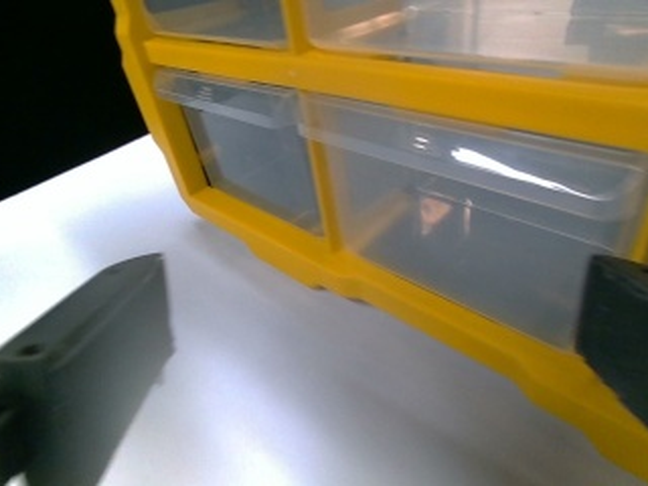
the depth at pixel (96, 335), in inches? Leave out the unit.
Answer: 2.6
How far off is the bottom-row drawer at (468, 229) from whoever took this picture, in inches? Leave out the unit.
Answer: 6.3
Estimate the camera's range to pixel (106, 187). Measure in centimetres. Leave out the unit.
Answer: 37.3
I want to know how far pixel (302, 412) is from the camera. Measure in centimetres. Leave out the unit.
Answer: 18.1
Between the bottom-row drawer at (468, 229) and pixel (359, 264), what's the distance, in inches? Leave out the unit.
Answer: 2.5
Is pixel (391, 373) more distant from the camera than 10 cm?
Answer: yes
